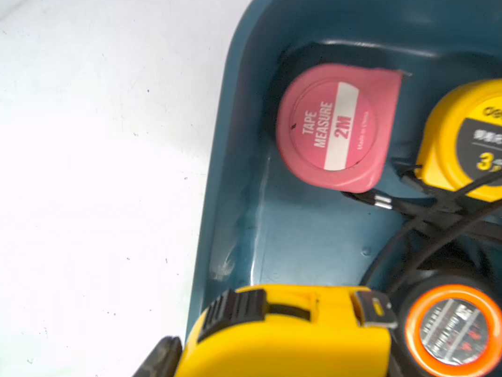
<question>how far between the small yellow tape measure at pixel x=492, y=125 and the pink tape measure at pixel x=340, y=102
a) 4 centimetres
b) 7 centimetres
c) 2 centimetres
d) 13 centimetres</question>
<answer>b) 7 centimetres</answer>
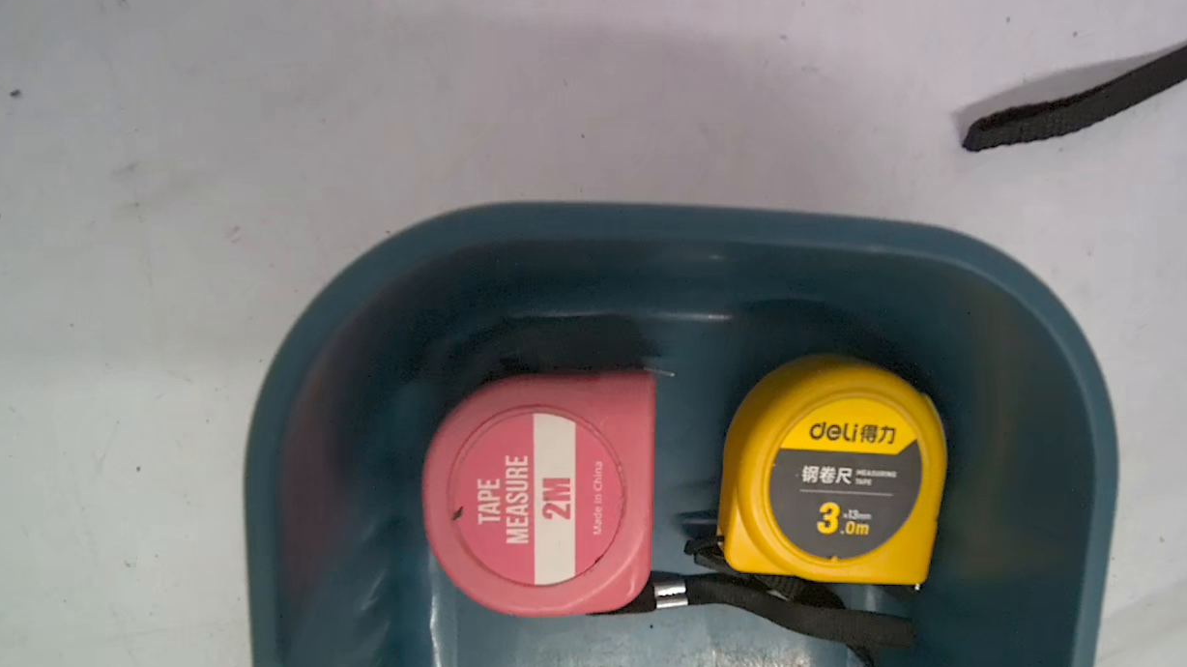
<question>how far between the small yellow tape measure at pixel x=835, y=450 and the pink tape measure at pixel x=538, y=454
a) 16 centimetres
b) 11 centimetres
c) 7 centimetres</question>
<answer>c) 7 centimetres</answer>
